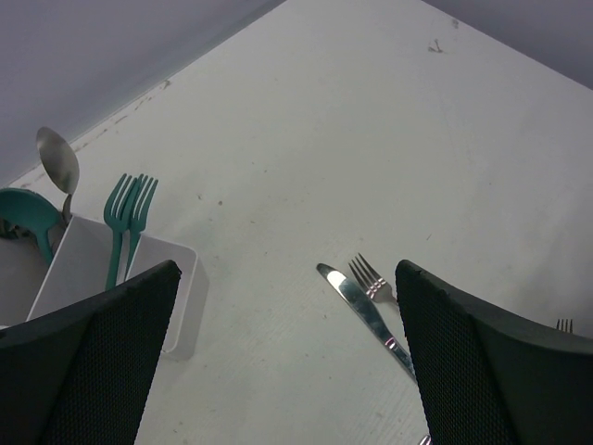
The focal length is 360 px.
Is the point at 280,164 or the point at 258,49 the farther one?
the point at 258,49

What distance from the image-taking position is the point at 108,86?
1.641 feet

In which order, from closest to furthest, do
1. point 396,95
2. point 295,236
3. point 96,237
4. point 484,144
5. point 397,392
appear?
point 96,237
point 397,392
point 295,236
point 484,144
point 396,95

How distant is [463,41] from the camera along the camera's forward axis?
1.962ft

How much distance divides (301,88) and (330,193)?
181mm

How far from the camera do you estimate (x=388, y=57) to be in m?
0.57

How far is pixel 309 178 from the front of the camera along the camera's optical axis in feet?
1.51

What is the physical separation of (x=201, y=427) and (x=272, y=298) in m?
0.14

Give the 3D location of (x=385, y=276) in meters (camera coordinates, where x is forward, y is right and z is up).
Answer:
(0.409, 0.094, -0.058)

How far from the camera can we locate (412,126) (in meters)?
0.51

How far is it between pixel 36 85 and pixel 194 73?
0.20m

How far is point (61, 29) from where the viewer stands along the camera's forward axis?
1.350ft

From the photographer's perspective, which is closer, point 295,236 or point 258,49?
point 295,236

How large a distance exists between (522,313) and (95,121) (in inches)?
22.92

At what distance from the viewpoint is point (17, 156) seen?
453 millimetres

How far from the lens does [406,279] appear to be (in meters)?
0.13

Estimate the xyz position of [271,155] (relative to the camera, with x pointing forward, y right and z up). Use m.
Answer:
(0.473, -0.040, 0.091)

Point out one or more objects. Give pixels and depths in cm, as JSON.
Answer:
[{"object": "white containers", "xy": [189, 301], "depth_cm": 32.3}, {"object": "silver spoon", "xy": [57, 162], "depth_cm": 26.2}, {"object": "teal spoon", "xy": [23, 209], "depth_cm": 26.5}]
